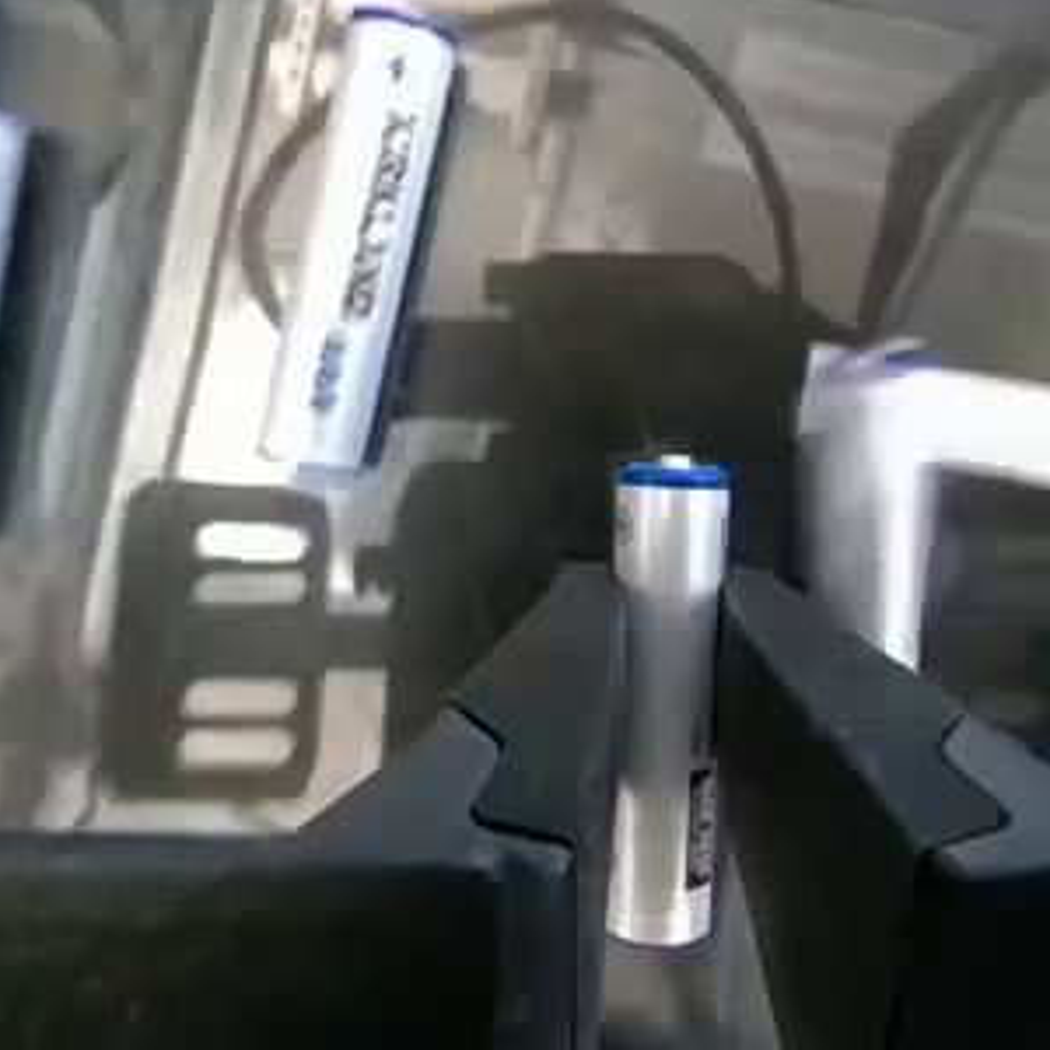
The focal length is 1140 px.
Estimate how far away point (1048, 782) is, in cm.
6.5
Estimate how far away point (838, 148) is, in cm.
10.8
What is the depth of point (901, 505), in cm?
10.1
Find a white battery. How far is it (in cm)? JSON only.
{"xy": [663, 708], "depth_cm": 9.1}
